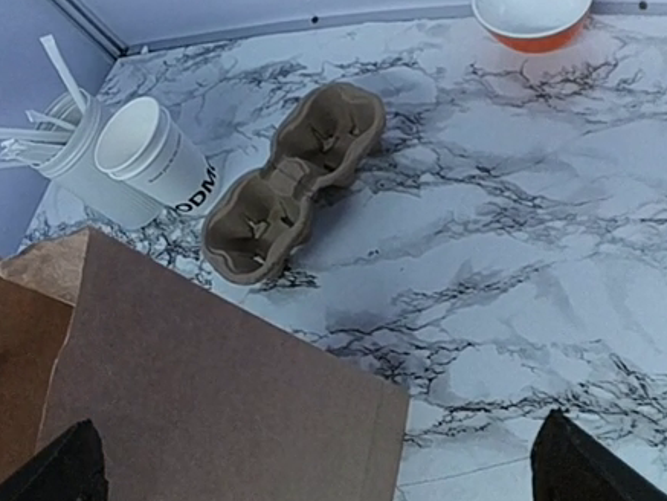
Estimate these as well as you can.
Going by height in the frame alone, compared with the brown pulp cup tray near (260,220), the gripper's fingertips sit lower.
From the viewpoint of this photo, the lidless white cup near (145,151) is 48cm away.
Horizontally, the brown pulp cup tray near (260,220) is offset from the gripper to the left.
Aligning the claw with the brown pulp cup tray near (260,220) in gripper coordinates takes 5cm left and 17cm down.
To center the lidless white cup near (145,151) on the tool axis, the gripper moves 16cm left and 9cm down.
